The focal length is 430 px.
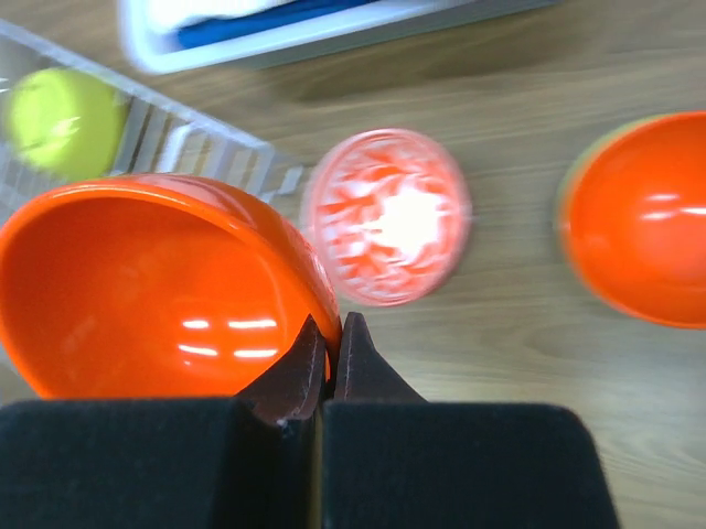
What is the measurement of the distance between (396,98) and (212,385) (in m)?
0.273

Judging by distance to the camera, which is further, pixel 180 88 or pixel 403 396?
pixel 180 88

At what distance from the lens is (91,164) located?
40.3cm

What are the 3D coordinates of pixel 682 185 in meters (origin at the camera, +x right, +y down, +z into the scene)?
(0.185, -0.046, 0.243)

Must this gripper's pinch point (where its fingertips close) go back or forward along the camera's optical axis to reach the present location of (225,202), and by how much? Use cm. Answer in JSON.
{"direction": "back", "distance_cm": 3.6}

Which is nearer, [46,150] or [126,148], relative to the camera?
[46,150]

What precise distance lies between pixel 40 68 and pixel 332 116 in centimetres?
32.0

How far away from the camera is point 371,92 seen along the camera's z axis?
0.360 metres

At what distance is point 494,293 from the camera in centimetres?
32.5

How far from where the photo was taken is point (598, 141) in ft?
0.970

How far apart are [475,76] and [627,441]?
283 millimetres

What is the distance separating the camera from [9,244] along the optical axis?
0.119 meters

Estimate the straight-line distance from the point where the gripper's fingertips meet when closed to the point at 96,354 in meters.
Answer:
0.090

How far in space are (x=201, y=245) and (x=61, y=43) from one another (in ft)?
1.728

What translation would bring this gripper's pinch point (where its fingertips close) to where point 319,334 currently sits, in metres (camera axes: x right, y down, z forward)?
(-0.004, -0.001, -0.030)

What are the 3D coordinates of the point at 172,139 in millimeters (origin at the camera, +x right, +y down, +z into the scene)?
(-190, -132, 445)

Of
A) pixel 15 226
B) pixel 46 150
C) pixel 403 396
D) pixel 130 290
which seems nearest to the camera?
pixel 403 396

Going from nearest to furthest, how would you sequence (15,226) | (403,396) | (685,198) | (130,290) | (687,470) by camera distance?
1. (403,396)
2. (15,226)
3. (130,290)
4. (685,198)
5. (687,470)

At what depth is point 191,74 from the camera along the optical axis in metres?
0.435

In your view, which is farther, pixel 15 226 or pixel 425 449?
pixel 15 226

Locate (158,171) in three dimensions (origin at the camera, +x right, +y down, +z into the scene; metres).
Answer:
(-0.208, -0.101, 0.454)

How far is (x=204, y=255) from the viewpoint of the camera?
16.5 cm

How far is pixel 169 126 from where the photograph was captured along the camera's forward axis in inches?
17.60

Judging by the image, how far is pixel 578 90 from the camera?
0.984 ft

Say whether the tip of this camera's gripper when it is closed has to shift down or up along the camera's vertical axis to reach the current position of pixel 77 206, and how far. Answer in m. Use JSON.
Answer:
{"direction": "up", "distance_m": 0.037}

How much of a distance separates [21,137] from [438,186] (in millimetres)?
381

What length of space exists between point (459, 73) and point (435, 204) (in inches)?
4.40
